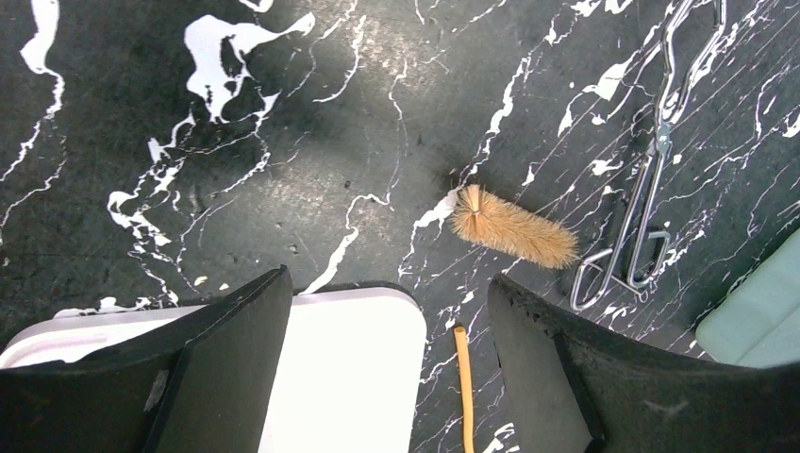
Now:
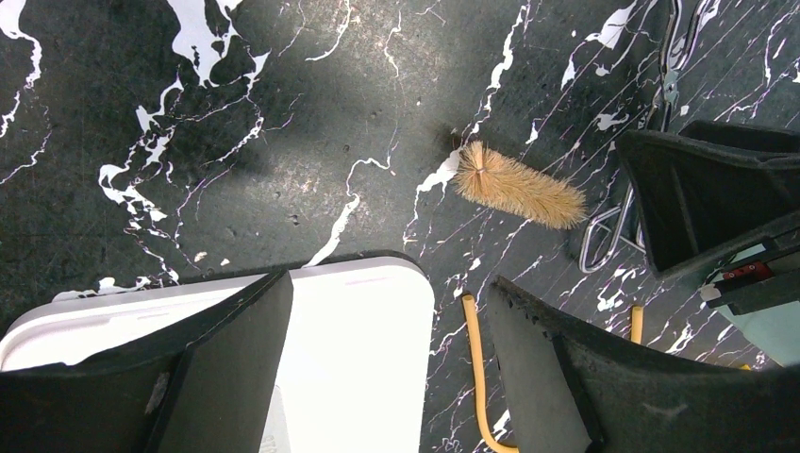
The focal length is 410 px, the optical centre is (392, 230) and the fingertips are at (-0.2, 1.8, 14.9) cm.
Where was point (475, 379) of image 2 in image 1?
[463, 409]
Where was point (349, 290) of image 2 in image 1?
[343, 318]
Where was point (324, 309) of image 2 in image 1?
[319, 334]
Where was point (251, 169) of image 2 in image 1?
[255, 200]
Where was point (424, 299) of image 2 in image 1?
[416, 326]
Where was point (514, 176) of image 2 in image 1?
[508, 218]
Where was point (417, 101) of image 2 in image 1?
[418, 143]
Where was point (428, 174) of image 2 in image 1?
[426, 210]
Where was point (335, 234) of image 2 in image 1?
[332, 264]
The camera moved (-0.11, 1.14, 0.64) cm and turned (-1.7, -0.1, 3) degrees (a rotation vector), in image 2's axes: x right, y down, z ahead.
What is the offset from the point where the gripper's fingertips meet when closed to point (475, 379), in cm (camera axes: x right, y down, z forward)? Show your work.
Match in image 1: (463, 409)
Lens distortion: small
With the camera's turn undone = (463, 409) rotated by (1.7, 0.1, -3) degrees = (472, 391)
Parallax in y = 391 - 379 = 12 px
Pixels from centre = 391 - 230 = 161 px
Depth = (focal length × move down - pixels from centre × move ahead) / parallax = (410 × 1.14 - 161 × 0.64) / 12 = (467.4 - 103.04) / 12 = 364.36 / 12 = 30.4 cm
Right of the camera = (x - centre x) × depth / focal length = (475 - 392) × 30.4 / 410 = 6.2 cm
Down from the camera = (y - centre y) × depth / focal length = (379 - 230) × 30.4 / 410 = 11.0 cm
Offset = (right, down, depth) - fingertips = (6.2, 11.0, 30.4) - (-0.2, 1.8, 14.9) = (6.4, 9.2, 15.5) cm
Would the fingertips close on that exact spot? no
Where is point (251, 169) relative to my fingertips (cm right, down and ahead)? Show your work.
Match in image 1: (255, 200)
Lens distortion: small
With the camera's turn undone = (255, 200) rotated by (1.7, 0.1, -3) degrees = (254, 195)
Parallax in y = 195 - 169 = 26 px
Pixels from centre = 195 - 230 = -35 px
Depth = (focal length × move down - pixels from centre × move ahead) / parallax = (410 × 1.14 - (-35) × 0.64) / 26 = (467.4 - (-22.4)) / 26 = 489.8 / 26 = 18.8 cm
Right of the camera = (x - centre x) × depth / focal length = (251 - 392) × 18.8 / 410 = -6.5 cm
Down from the camera = (y - centre y) × depth / focal length = (169 - 230) × 18.8 / 410 = -2.8 cm
Offset = (right, down, depth) - fingertips = (-6.5, -2.8, 18.8) - (-0.2, 1.8, 14.9) = (-6.3, -4.6, 3.9) cm
Would the fingertips close on that exact spot? no
